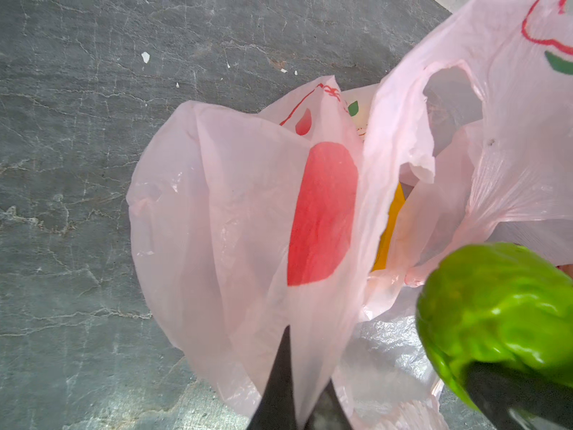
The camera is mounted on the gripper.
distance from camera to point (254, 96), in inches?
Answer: about 9.5 in
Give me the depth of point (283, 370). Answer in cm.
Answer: about 7.4 cm
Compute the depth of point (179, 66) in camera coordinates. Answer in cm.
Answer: about 22.5 cm
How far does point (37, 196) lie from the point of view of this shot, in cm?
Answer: about 17.8 cm
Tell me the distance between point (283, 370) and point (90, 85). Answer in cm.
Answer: about 24.6 cm
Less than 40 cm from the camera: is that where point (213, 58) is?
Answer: yep
